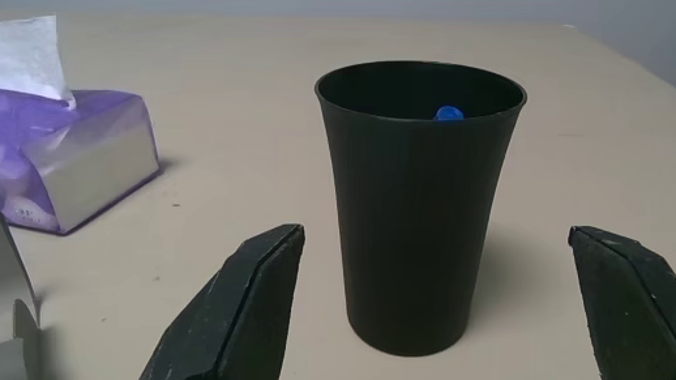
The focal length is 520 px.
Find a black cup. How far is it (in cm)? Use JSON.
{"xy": [416, 200], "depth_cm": 18.8}
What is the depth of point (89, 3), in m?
1.294
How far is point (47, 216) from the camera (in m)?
0.303
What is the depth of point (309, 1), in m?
1.303
